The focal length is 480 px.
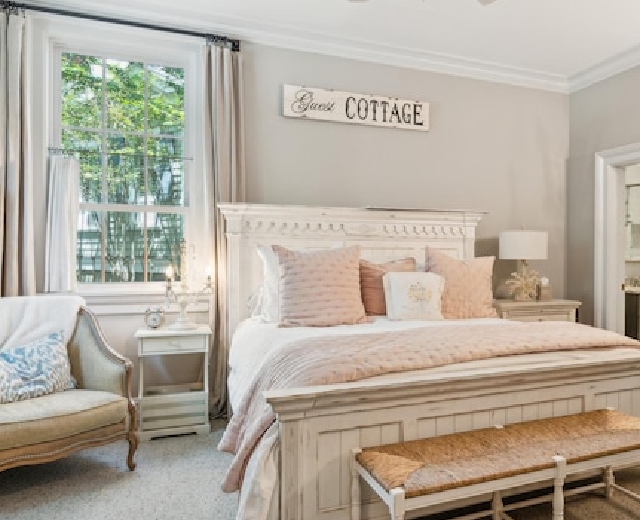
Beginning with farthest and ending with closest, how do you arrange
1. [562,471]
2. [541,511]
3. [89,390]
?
[89,390], [541,511], [562,471]

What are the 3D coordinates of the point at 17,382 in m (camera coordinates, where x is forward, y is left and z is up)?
(2.53, 1.57, -0.64)

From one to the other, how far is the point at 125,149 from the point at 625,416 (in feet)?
11.7

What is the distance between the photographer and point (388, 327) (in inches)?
113

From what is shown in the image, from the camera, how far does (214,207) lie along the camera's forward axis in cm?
356

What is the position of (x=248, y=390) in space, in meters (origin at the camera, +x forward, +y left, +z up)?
(2.17, 0.32, -0.58)

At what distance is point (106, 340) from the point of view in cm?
318

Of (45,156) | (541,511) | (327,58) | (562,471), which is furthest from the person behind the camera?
(327,58)

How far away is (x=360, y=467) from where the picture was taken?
5.81 ft

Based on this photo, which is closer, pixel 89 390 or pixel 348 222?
pixel 89 390

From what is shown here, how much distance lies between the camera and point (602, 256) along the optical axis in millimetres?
4339

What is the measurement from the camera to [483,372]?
2.00m

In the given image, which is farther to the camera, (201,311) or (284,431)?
(201,311)

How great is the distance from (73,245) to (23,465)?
1.43 m

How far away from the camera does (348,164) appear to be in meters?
4.03

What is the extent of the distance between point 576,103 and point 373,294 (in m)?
3.06

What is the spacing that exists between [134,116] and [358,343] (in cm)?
259

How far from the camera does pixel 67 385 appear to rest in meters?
2.75

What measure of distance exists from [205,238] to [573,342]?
2535 millimetres

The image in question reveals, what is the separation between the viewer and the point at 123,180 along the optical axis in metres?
3.64

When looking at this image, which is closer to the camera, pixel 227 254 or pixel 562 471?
pixel 562 471

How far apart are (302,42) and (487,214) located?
2.22 m

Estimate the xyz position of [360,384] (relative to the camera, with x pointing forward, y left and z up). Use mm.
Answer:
(1847, -155, -477)
